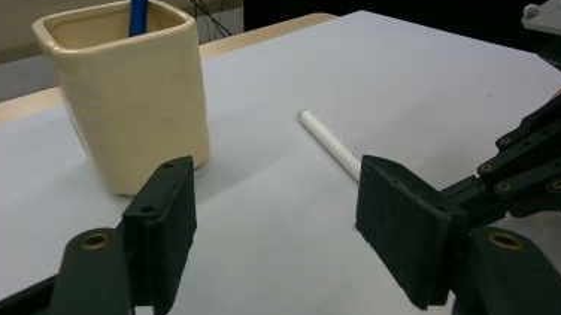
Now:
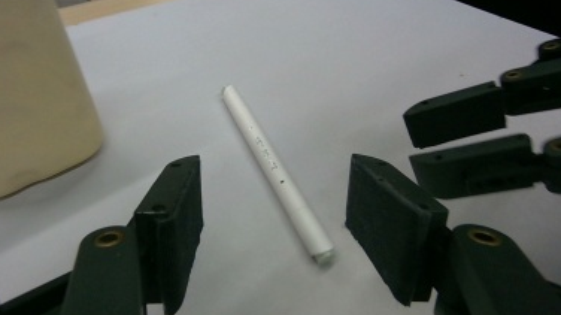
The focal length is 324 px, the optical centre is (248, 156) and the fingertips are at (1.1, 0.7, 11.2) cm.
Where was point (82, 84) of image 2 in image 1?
[204, 106]
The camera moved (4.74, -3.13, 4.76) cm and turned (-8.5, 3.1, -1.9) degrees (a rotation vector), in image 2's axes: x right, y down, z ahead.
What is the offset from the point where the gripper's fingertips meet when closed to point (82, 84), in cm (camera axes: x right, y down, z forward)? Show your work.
Match in image 1: (204, 106)
Lens distortion: small
With the camera's turn undone = (204, 106) rotated by (8.5, -3.1, 1.9) degrees = (187, 53)
Shift in x = 187 - 82 = 105 px
Pixels from centre = 187 - 248 = -61 px
Depth = (focal length · move right - pixels from centre · move ahead) / shift = (324 · 4.74 - (-61) · 4.76) / 105 = (1535.76 - (-290.36)) / 105 = 1826.12 / 105 = 17.4 cm
Right of the camera = (x - centre x) · depth / focal length = (82 - 248) · 17.4 / 324 = -8.9 cm
Down from the camera = (y - centre y) · depth / focal length = (84 - 156) · 17.4 / 324 = -3.9 cm
Offset = (right, down, depth) - fingertips = (-8.9, -3.9, 17.4) - (1.1, 0.7, 11.2) = (-10.0, -4.6, 6.2) cm
Between the fingers? no
